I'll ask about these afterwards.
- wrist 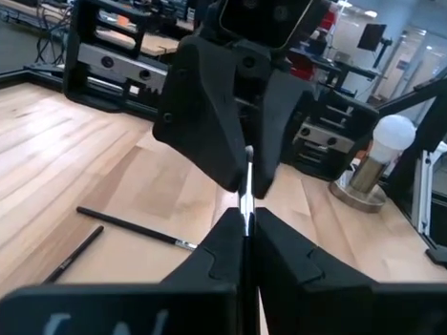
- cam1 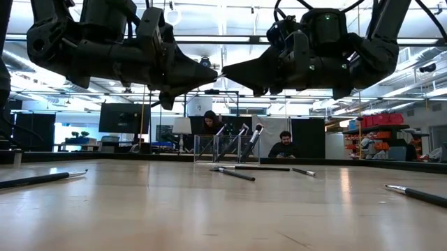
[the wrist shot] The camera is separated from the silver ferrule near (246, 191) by 11.5 cm.
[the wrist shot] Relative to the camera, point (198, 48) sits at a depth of 15.4 cm.
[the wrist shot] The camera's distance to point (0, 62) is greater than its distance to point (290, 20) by 255.3 cm.
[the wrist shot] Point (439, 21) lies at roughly 378.0 cm from the camera.
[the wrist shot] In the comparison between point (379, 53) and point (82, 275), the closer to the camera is point (82, 275).
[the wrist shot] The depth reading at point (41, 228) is 27.2 cm.
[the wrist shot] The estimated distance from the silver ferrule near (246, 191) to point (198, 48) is 8.1 cm.
